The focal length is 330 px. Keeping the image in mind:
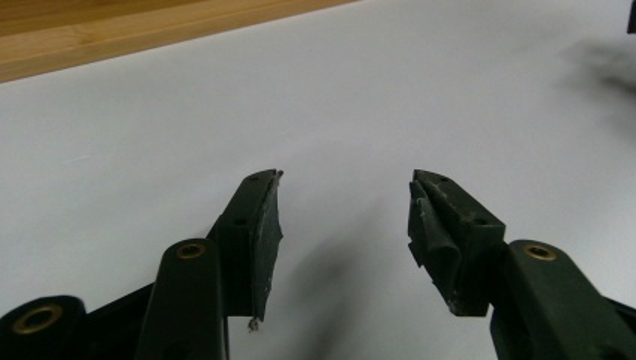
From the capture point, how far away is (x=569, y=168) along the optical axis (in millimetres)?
178

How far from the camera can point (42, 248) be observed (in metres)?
0.112

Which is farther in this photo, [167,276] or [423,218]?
[423,218]

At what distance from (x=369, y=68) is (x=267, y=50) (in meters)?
0.063

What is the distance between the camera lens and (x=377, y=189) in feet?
0.488

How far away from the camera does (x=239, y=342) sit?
10.5 centimetres

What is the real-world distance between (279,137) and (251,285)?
0.096 m

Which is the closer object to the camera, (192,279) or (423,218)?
(192,279)

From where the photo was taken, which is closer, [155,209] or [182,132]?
[155,209]

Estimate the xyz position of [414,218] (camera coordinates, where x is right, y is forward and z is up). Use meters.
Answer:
(0.027, 0.092, -0.011)

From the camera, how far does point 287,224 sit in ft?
0.433

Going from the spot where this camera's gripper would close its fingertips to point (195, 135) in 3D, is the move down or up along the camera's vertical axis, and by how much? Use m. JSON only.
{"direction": "up", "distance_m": 0.028}

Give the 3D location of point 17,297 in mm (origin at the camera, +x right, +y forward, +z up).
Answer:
(-95, 103, -37)

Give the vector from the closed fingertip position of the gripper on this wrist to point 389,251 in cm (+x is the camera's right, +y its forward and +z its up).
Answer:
(1.9, 1.9, -2.1)

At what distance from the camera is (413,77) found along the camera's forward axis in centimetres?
20.3

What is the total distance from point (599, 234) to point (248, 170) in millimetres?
168

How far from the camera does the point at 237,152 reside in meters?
0.149

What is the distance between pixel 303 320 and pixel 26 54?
175 millimetres

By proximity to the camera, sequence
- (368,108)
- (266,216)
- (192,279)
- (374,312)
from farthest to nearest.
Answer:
(368,108)
(374,312)
(266,216)
(192,279)

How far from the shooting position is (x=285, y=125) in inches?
6.42

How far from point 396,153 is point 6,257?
15.9 centimetres

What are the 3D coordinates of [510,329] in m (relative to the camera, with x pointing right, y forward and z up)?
(0.038, 0.064, -0.030)

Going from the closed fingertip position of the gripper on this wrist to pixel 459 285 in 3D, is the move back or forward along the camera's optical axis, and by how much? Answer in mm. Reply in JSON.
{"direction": "back", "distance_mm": 39}

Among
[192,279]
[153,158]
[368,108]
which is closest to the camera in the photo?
[192,279]

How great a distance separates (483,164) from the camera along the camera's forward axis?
6.66 inches

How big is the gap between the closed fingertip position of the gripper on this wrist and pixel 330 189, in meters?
0.032

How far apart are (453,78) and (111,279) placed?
0.692 ft
